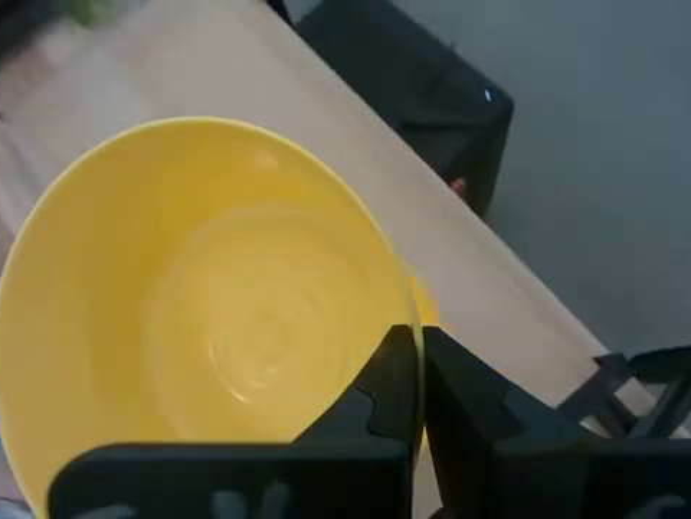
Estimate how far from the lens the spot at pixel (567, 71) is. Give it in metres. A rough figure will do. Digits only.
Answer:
1.3
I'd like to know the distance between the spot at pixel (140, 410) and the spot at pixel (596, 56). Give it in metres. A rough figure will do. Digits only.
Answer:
1.6
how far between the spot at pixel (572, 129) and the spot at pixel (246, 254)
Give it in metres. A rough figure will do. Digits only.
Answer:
1.4
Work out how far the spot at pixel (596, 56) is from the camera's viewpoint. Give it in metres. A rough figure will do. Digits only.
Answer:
1.3
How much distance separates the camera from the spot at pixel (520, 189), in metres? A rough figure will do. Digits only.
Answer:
1.3
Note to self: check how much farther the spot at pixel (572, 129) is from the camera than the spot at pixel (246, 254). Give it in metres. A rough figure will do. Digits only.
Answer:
1.1
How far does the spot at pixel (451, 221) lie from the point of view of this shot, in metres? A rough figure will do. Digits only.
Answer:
0.3
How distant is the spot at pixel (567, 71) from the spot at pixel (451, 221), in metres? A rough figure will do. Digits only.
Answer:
1.3
